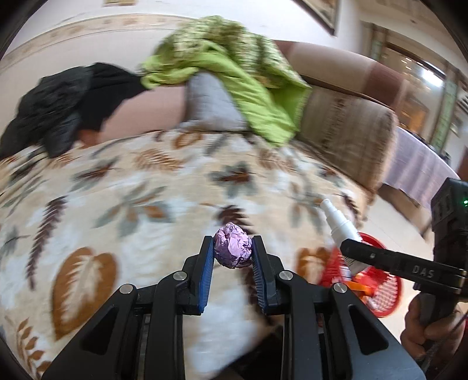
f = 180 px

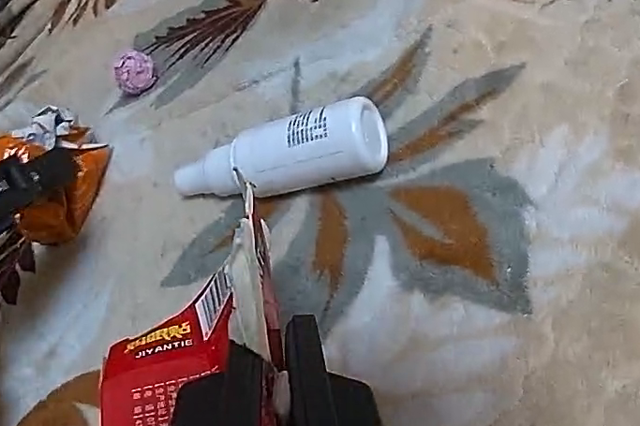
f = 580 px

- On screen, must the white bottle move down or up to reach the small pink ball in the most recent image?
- up
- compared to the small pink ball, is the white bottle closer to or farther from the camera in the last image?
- closer
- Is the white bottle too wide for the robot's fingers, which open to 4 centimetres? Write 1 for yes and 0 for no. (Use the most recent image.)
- 0
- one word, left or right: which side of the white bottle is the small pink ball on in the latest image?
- left
